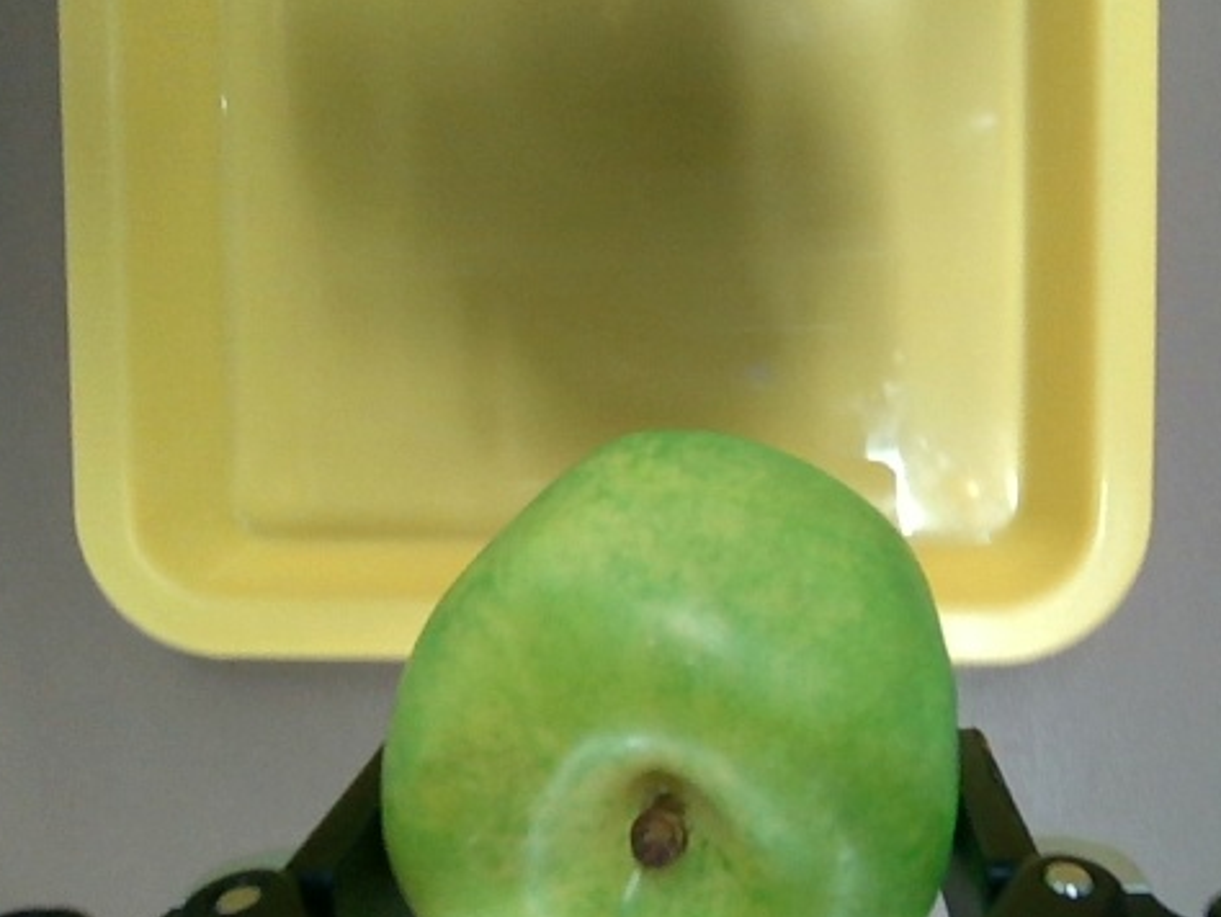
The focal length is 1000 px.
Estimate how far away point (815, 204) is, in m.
0.26
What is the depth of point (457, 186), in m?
0.26
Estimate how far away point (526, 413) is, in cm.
26.5
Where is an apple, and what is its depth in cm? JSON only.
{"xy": [671, 717], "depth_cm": 11.1}
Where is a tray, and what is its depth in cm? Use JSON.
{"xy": [616, 166], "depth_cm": 26.1}
